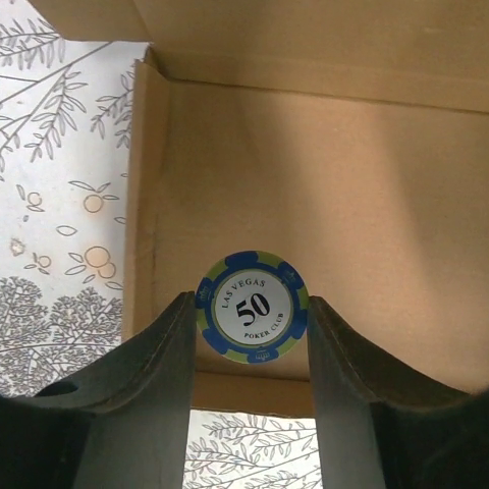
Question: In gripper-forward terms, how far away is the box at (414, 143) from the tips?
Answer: 7.7 centimetres

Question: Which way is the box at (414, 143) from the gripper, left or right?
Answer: Right

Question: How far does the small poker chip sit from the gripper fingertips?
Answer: 0.5 centimetres

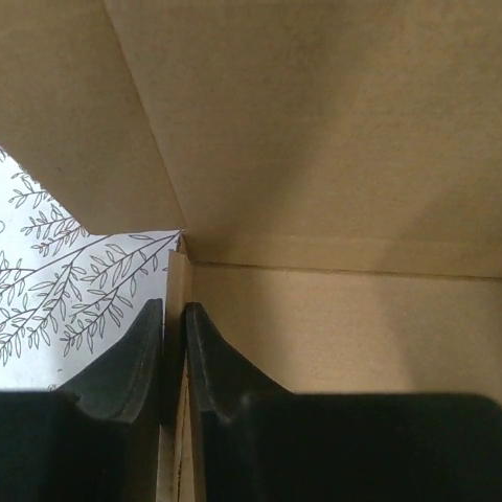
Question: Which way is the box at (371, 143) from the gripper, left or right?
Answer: Right

